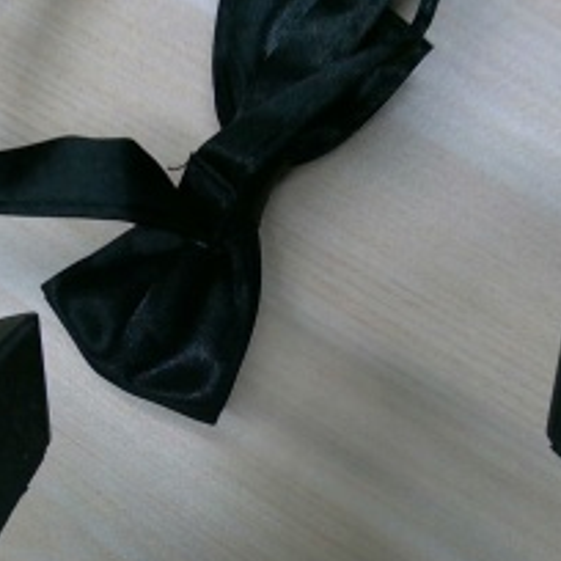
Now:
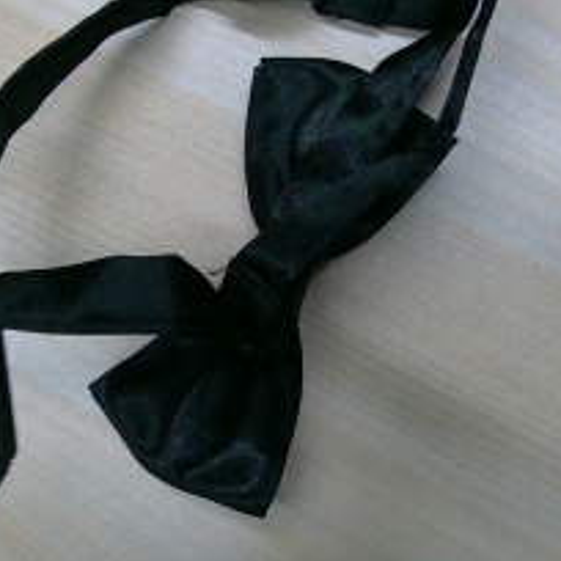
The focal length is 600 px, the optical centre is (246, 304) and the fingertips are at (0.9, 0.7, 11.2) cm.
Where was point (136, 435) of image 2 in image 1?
[88, 338]
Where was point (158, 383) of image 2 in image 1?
[112, 285]
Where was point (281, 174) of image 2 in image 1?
[249, 72]
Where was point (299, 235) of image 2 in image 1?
[260, 129]
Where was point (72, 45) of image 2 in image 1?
out of view
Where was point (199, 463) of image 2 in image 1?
[150, 366]
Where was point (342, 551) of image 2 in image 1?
[292, 464]
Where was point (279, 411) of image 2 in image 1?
[234, 318]
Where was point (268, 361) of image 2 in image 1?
[224, 262]
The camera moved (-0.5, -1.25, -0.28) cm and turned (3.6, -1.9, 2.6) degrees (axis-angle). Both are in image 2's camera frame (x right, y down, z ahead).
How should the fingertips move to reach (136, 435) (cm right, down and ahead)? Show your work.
Match in image 1: (88, 338)
Lens distortion: small
Corrected for the turn = (88, 338) rotated by (-3.6, 1.9, -2.6) degrees = (111, 382)
Disparity in y = 382 - 435 = -53 px
Pixels from centre = 382 - 304 = 78 px
Depth = (focal length * move down - pixels from centre * move ahead) / disparity = (600 * (-1.25) - 78 * (-0.28)) / (-53) = (-750 - (-21.84)) / (-53) = -728.16 / (-53) = 13.7 cm
Right of the camera = (x - centre x) * depth / focal length = (136 - 246) * 13.7 / 600 = -2.5 cm
Down from the camera = (y - centre y) * depth / focal length = (435 - 304) * 13.7 / 600 = 3.0 cm
Offset = (right, down, depth) - fingertips = (-2.5, 3.0, 13.7) - (0.9, 0.7, 11.2) = (-3.4, 2.3, 2.5) cm
Would the fingertips close on that exact spot? no
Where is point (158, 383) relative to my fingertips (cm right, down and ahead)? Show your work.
Match in image 1: (112, 285)
Lens distortion: small
Corrected for the turn = (112, 285) rotated by (-3.6, 1.9, -2.6) degrees = (133, 328)
Disparity in y = 328 - 383 = -55 px
Pixels from centre = 328 - 304 = 24 px
Depth = (focal length * move down - pixels from centre * move ahead) / disparity = (600 * (-1.25) - 24 * (-0.28)) / (-55) = (-750 - (-6.72)) / (-55) = -743.28 / (-55) = 13.5 cm
Right of the camera = (x - centre x) * depth / focal length = (158 - 246) * 13.5 / 600 = -2.0 cm
Down from the camera = (y - centre y) * depth / focal length = (383 - 304) * 13.5 / 600 = 1.8 cm
Offset = (right, down, depth) - fingertips = (-2.0, 1.8, 13.5) - (0.9, 0.7, 11.2) = (-2.9, 1.1, 2.3) cm
Would the fingertips close on that exact spot? no
